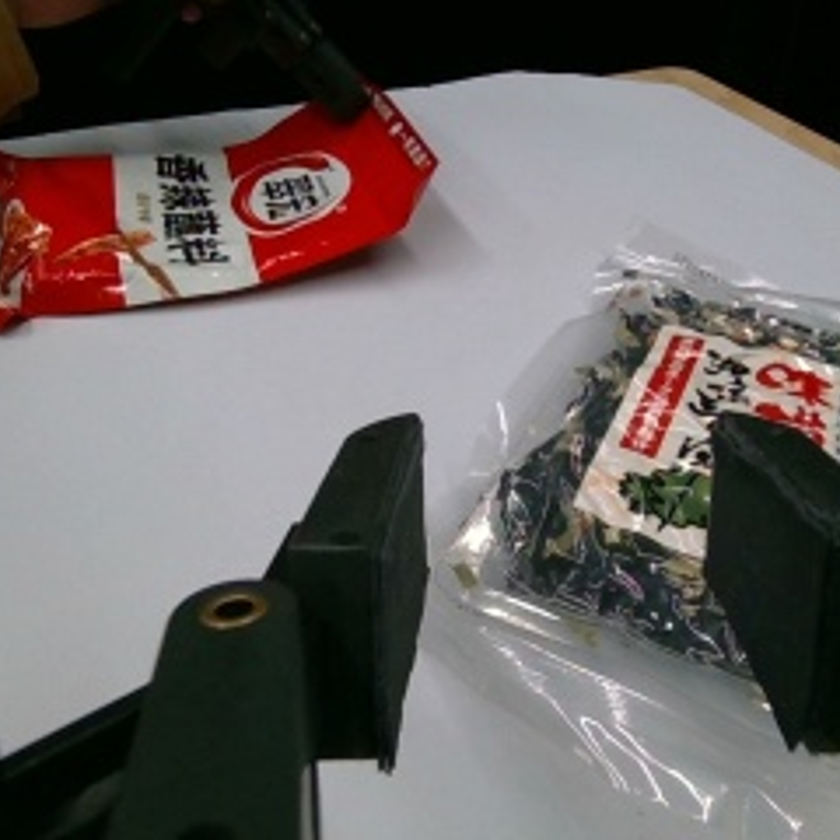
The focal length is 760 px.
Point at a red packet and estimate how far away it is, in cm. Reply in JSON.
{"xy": [131, 229], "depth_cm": 36.8}
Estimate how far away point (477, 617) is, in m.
0.23
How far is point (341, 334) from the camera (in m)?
0.33
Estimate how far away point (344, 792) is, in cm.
19.3
